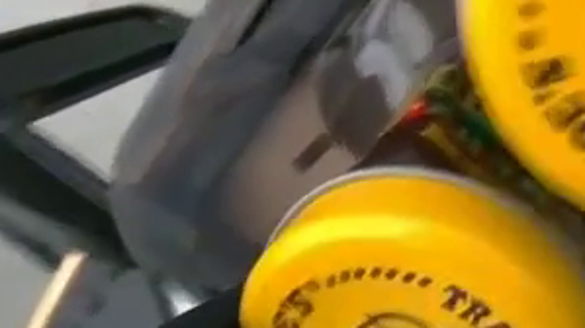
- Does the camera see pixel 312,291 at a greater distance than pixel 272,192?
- no
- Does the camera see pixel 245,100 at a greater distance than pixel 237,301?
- yes
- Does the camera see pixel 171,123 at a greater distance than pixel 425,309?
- yes
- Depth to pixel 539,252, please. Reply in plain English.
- Looking through the camera, pixel 539,252 is about 65 mm away.
